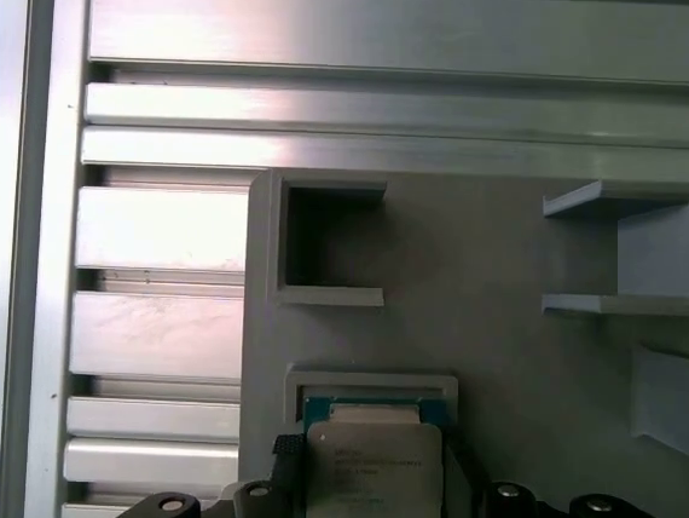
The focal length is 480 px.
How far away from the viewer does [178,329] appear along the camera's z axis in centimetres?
18.0

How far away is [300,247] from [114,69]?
0.347ft

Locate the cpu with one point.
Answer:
(371,478)

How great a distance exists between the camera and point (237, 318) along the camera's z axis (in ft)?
0.590

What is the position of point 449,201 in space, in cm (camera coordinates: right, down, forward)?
(3.8, -2.1, 17.5)

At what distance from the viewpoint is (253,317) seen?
173mm

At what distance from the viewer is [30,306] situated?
0.597 ft

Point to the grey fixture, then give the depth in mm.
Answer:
[504, 283], 173 mm

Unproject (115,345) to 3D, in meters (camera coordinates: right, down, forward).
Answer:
(-0.086, 0.033, 0.180)

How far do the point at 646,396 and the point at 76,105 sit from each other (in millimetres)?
236

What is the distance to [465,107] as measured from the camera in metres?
0.184

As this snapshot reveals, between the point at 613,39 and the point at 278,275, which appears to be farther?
the point at 613,39

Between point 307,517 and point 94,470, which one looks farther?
point 94,470

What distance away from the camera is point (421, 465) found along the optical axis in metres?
0.145

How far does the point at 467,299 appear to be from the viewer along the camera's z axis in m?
0.173

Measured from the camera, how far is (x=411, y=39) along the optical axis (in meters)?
0.184

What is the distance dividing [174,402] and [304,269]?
0.071 m

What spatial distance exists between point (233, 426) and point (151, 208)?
0.088m

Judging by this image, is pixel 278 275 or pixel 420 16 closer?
pixel 278 275
